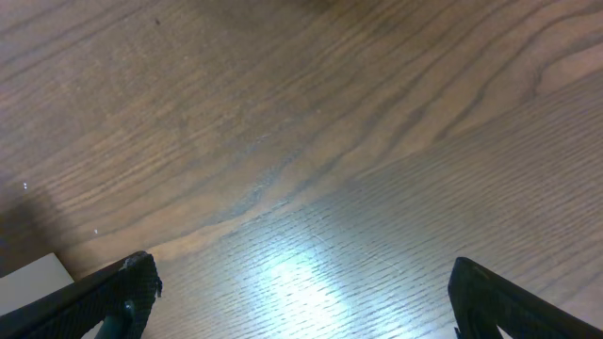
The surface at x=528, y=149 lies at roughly 0.23 m from the camera.
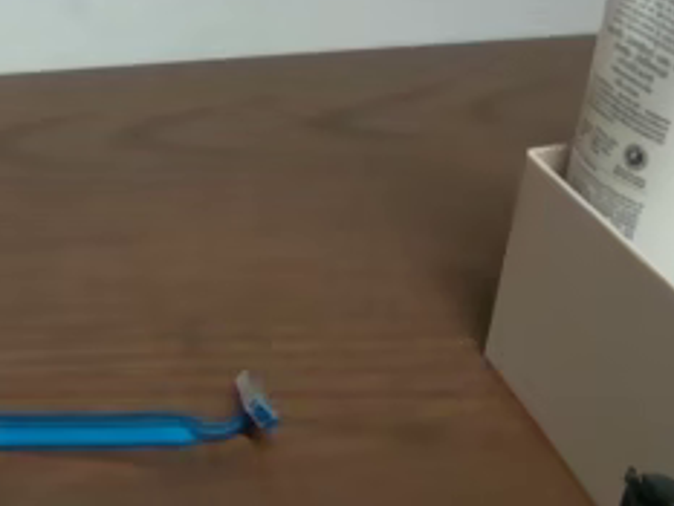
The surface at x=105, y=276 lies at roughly 0.41 m from the camera.
